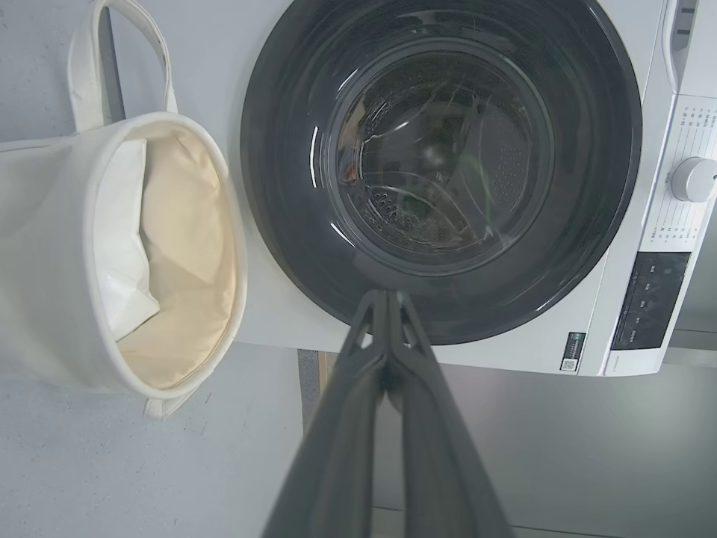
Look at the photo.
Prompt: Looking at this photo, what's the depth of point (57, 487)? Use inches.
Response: 22.9 inches

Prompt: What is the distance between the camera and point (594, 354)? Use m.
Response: 0.534 meters

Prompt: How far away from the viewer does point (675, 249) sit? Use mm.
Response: 460 millimeters

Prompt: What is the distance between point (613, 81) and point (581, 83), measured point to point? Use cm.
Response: 3.4 centimeters

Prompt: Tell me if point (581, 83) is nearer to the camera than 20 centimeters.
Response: No

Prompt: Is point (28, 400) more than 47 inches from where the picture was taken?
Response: No

